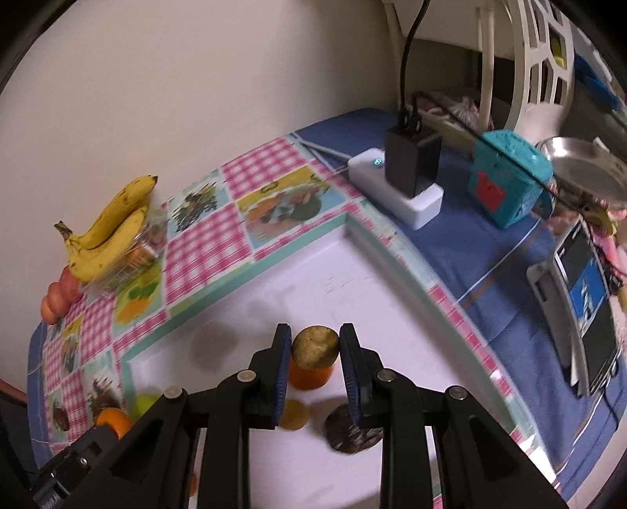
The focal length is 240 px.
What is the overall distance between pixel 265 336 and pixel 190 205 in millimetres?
273

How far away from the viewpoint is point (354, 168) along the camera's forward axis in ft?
0.857

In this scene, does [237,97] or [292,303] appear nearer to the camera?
[292,303]

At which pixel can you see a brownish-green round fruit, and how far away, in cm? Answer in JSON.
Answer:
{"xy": [316, 347], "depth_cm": 11.1}

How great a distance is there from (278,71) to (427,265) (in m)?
0.378

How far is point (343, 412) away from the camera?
0.438 ft

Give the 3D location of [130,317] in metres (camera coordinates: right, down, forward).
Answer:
(-0.243, 0.064, 0.250)

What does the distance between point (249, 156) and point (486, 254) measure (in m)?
0.378

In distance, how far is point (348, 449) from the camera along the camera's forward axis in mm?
118

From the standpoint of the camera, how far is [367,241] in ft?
0.674

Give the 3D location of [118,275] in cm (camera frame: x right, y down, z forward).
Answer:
(-28.9, 0.9, 27.4)

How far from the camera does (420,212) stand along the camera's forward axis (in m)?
0.211

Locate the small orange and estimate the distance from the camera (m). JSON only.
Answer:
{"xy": [310, 377], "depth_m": 0.149}

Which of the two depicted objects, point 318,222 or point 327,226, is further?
point 318,222

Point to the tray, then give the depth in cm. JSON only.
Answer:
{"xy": [298, 255], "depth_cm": 22.1}

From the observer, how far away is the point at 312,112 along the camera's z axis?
379 millimetres

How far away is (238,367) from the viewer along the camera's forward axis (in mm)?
190

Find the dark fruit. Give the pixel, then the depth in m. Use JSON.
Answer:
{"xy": [351, 431], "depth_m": 0.121}

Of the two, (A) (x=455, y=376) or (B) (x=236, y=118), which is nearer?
(A) (x=455, y=376)

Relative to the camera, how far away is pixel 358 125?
365 millimetres

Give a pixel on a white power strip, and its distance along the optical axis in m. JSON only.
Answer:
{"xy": [390, 199], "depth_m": 0.232}

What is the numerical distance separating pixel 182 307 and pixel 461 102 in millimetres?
552
